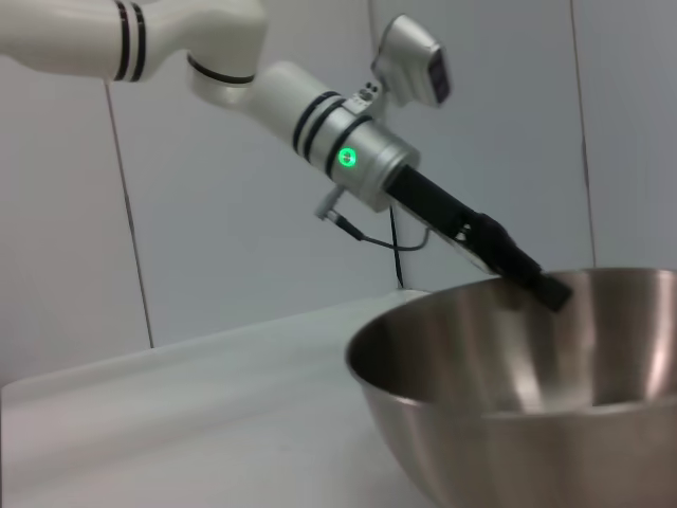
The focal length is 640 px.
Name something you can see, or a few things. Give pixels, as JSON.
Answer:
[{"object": "bowl", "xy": [529, 424]}]

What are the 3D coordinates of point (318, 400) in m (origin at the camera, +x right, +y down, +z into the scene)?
(-0.024, 0.129, 0.570)

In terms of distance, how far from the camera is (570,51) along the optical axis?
645 mm

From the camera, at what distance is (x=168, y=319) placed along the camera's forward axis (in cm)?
83.2

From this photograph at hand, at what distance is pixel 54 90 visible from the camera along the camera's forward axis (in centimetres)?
75.5

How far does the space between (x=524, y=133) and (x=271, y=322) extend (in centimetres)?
41.5

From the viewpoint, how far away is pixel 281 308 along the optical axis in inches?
35.38

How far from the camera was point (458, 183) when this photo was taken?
0.830 m

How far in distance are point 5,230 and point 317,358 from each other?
389mm

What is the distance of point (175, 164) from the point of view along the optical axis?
818 millimetres

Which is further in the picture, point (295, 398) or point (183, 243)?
point (183, 243)

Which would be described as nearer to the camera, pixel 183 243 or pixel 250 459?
pixel 250 459

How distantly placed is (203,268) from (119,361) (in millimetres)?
155

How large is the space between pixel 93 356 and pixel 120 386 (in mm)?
131

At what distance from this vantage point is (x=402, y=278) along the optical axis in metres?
0.979

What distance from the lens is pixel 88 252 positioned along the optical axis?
785mm

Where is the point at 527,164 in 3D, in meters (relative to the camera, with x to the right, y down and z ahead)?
(0.205, -0.103, 0.726)
